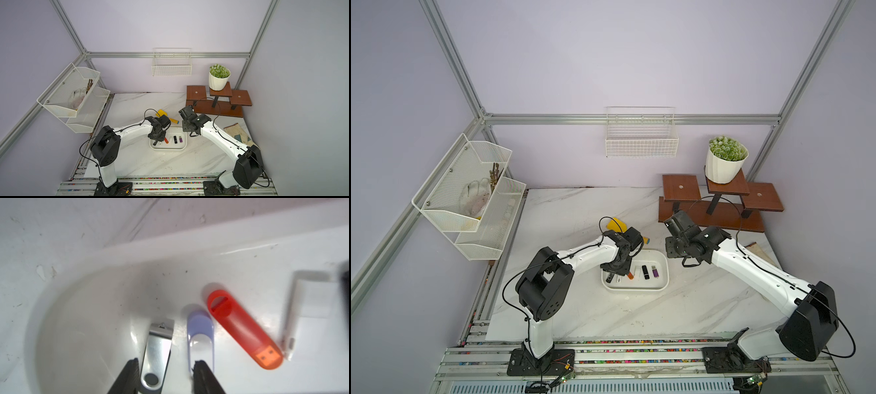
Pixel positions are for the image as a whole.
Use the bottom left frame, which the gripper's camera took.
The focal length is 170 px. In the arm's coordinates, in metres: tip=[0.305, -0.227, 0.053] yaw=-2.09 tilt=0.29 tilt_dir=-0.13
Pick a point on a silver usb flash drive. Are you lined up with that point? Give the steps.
Silver usb flash drive: pixel (157, 355)
Where the gripper would land: (173, 340)
Gap right in the image ≈ -0.012 m
Gap up in the image ≈ -0.010 m
Image right, in the arm's axes = (cos(yaw), sin(yaw)) = (cos(-2.09), sin(-2.09)) = (-0.496, -0.868)
Image up, in the arm's axes = (-sin(yaw), cos(yaw)) = (0.868, -0.496)
Move = gap right × image right + gap up × image up = -0.012 × (-0.496, -0.868) + (-0.010) × (0.868, -0.496) = (-0.003, 0.015) m
New position = tip + move = (0.305, -0.227) + (-0.003, 0.015) = (0.302, -0.212) m
Distance to move = √((-0.003)² + 0.015²) = 0.015 m
Lined up (within 0.02 m)? 0.015 < 0.02, so yes
